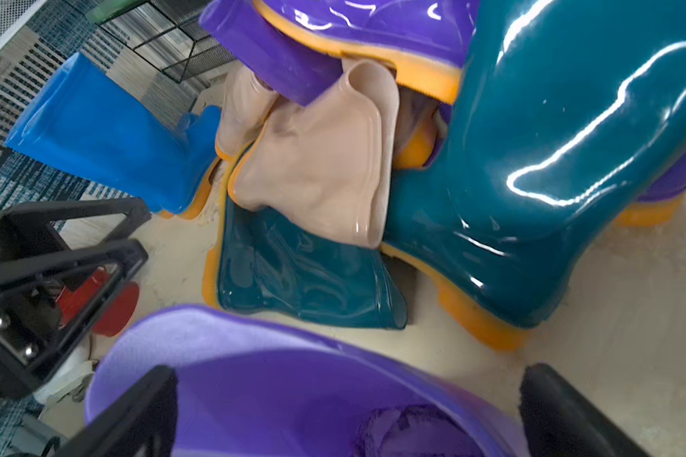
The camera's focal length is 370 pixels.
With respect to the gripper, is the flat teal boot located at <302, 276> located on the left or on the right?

Easy: left.

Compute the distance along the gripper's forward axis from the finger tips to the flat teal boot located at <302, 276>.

28.0 cm or so.

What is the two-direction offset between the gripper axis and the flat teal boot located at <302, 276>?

Go 5.8 cm left and 20.1 cm down.

